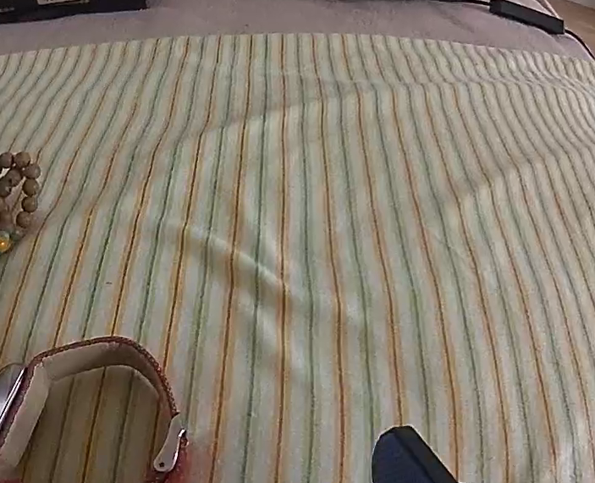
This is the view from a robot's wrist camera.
Prompt: whether the spot at 81,471 is farther from the viewer than the spot at 450,320
True or false?
Response: False.

Prompt: How much distance separates the camera from the spot at 547,107? Measure in centimetres. Tell me briefly.
Response: Looks like 27.5cm.

Prompt: Give the depth of the spot at 268,112 relative to the camera. Measure in centimetres. Tell me briefly.
Response: 24.0cm, roughly.

Prompt: Along the viewing direction, how far away is the spot at 129,41? Measure in centimetres. Tell me briefly.
Response: It's roughly 28.5cm from the lens.

Prompt: Distance, the spot at 331,429 to the spot at 268,112? Measure in centimetres. Tell me briefly.
Response: It comes to 15.0cm.

Prompt: Along the viewing direction, how far away is the spot at 331,429? Measure in centimetres. Tell me briefly.
Response: It's 14.6cm away.

